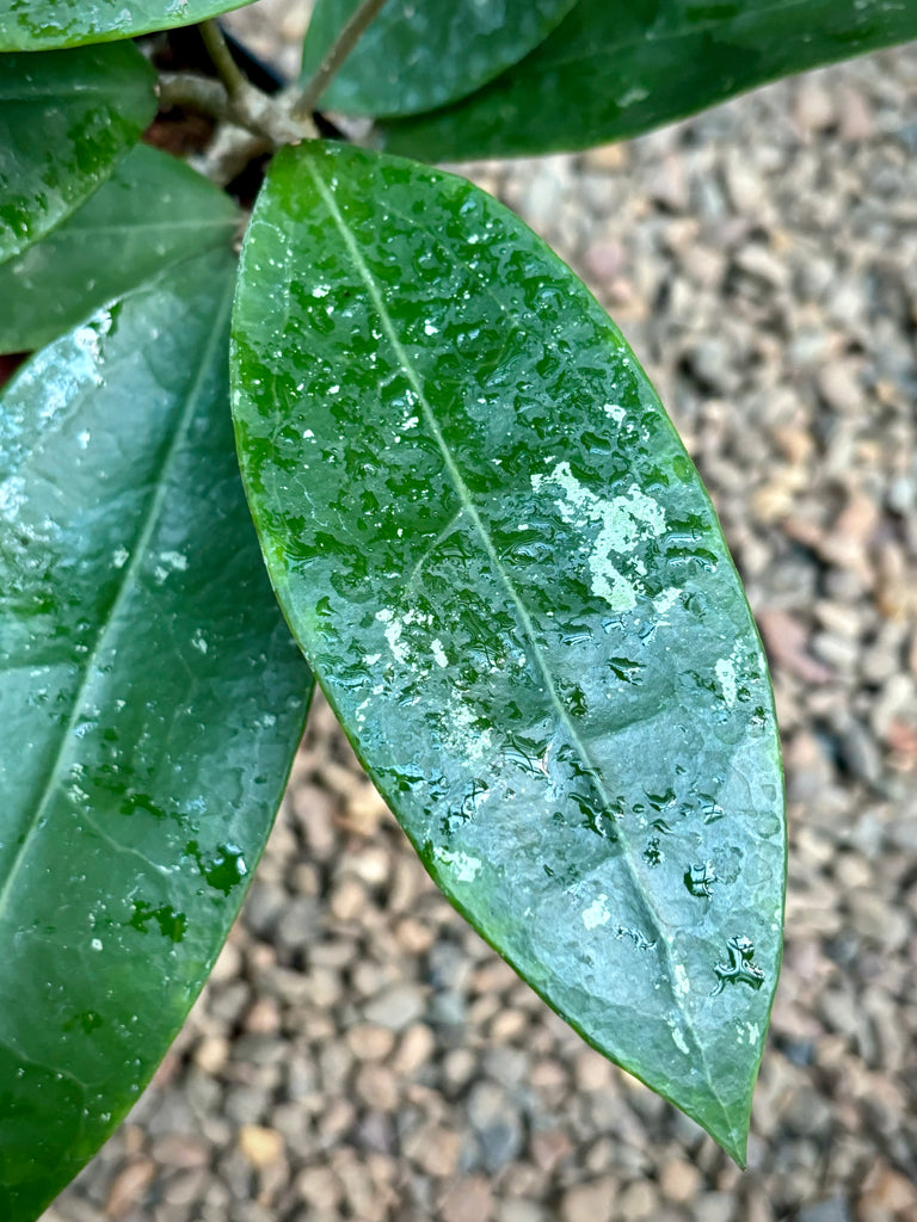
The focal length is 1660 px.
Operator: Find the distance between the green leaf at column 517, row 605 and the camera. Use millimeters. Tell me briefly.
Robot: It's roughly 197 mm from the lens.
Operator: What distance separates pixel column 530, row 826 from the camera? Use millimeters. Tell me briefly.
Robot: 189 mm from the camera.
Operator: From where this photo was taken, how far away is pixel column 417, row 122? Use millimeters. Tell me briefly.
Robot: It's 260 mm away.
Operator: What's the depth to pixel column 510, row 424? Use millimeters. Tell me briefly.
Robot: Maybe 205 mm.
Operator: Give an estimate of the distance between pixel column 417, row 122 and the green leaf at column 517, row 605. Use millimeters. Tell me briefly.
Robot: About 100 mm, straight-line.
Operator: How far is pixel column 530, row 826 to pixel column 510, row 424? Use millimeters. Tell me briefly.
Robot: Approximately 50 mm.
